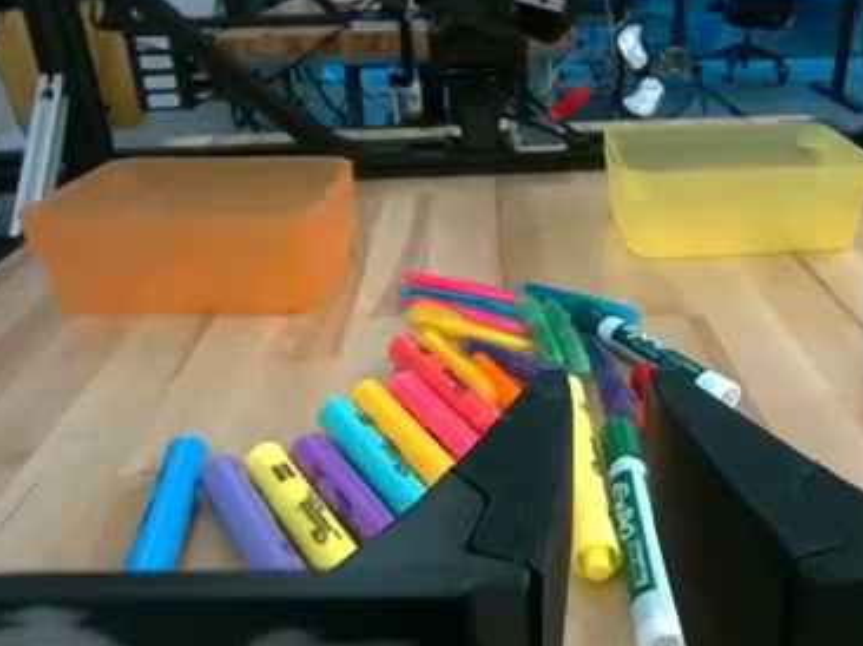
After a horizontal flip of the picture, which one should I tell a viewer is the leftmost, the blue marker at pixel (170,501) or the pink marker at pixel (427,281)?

The pink marker

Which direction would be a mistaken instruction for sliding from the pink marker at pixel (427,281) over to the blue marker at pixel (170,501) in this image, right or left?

Right

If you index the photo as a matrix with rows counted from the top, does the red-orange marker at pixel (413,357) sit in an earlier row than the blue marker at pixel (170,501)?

Yes

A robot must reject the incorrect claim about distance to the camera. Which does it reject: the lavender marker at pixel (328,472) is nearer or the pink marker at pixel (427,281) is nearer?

The pink marker is nearer

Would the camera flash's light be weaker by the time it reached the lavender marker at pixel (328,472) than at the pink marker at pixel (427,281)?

No

